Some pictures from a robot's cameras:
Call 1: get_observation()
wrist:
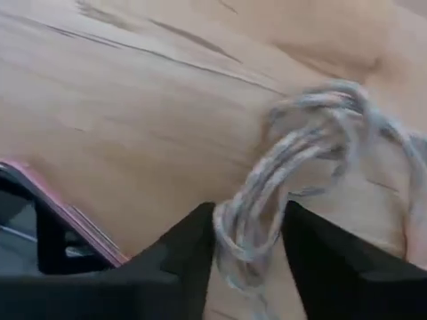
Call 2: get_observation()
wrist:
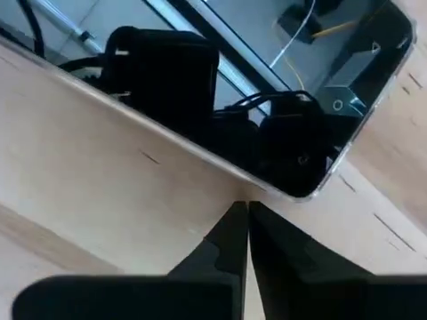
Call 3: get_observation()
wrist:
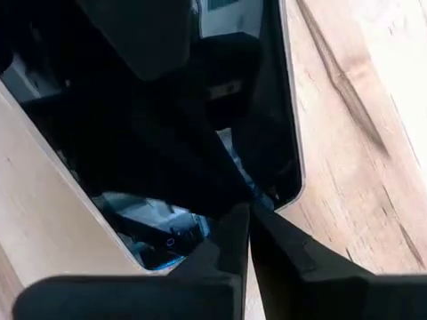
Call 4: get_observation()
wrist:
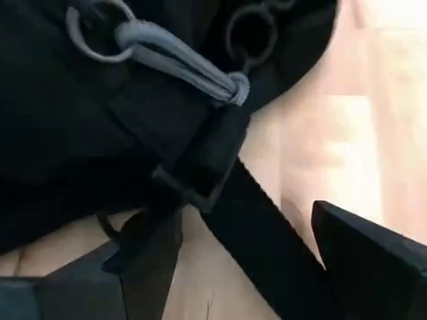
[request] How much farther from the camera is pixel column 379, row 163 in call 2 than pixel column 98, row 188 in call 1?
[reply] 1.1 inches
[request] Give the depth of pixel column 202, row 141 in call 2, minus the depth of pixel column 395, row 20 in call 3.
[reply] -1.4 inches
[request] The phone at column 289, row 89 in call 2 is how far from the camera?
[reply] 3.9 inches
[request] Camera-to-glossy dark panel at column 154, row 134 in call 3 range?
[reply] 3.9 inches
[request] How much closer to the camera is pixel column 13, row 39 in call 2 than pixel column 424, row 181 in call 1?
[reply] 0.8 inches
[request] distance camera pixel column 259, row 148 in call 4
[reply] 5.1 inches
